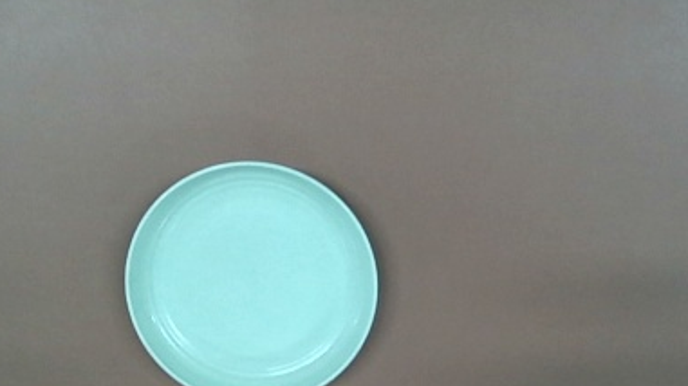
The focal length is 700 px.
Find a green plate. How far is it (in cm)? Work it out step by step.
Position in the image: (251, 284)
Edges: (125, 284), (378, 284)
Apparent span = 378 - 125 = 253 px
True span ≈ 20.1 cm
Depth = focal length * true span / apparent span = 700 * 20.1 / 253 = 55.6 cm
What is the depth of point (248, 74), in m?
0.54
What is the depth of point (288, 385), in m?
0.57
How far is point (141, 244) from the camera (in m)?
0.55
